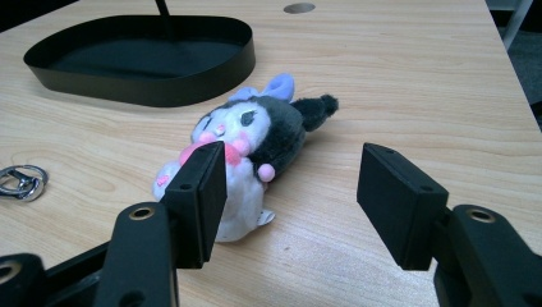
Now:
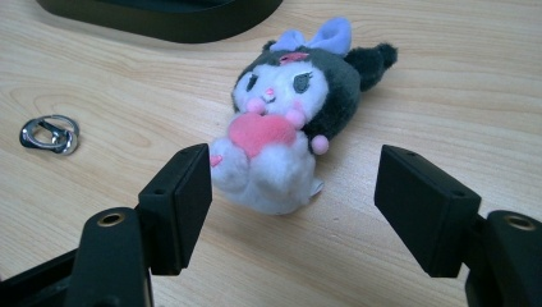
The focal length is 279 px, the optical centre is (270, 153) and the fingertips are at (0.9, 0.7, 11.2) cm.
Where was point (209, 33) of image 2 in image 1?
[183, 98]
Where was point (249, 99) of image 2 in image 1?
[202, 133]
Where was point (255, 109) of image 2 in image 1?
[205, 139]
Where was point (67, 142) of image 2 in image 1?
[31, 189]
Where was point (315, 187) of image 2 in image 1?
[265, 217]
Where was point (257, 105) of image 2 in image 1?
[207, 136]
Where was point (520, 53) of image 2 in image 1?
[446, 105]
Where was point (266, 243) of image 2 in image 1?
[215, 276]
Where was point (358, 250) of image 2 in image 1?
[307, 277]
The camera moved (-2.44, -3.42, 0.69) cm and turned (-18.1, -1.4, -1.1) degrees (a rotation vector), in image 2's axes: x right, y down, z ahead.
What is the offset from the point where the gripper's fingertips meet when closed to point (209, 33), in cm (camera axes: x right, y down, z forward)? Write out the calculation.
Match in image 1: (183, 98)
Lens distortion: small
Corrected for the turn = (183, 98) rotated by (18.1, 1.4, 1.1) degrees = (182, -4)
Disparity in y = -4 - 33 = -37 px
Pixels from centre = -4 - 153 = -157 px
Depth = (focal length * move down - pixels from centre * move ahead) / disparity = (279 * (-3.42) - (-157) * 0.69) / (-37) = (-954.18 - (-108.33)) / (-37) = -845.85 / (-37) = 22.9 cm
Right of the camera = (x - centre x) * depth / focal length = (209 - 270) * 22.9 / 279 = -5.0 cm
Down from the camera = (y - centre y) * depth / focal length = (33 - 153) * 22.9 / 279 = -9.8 cm
From the fingertips = (right, down, depth) - fingertips = (-5.0, -9.8, 22.9) - (0.9, 0.7, 11.2) = (-5.9, -10.5, 11.7) cm
If I closed now, would that point be between the fingertips? no
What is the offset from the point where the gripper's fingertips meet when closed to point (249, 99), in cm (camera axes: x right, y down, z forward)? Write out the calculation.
Match in image 1: (202, 133)
Lens distortion: small
Corrected for the turn = (202, 133) rotated by (18.1, 1.4, 1.1) degrees = (206, 38)
Disparity in y = 38 - 99 = -61 px
Pixels from centre = 38 - 153 = -115 px
Depth = (focal length * move down - pixels from centre * move ahead) / disparity = (279 * (-3.42) - (-115) * 0.69) / (-61) = (-954.18 - (-79.35)) / (-61) = -874.83 / (-61) = 14.3 cm
Right of the camera = (x - centre x) * depth / focal length = (249 - 270) * 14.3 / 279 = -1.1 cm
Down from the camera = (y - centre y) * depth / focal length = (99 - 153) * 14.3 / 279 = -2.8 cm
From the fingertips = (right, down, depth) - fingertips = (-1.1, -2.8, 14.3) - (0.9, 0.7, 11.2) = (-2.0, -3.5, 3.1) cm
If I closed now, would that point be between the fingertips? no
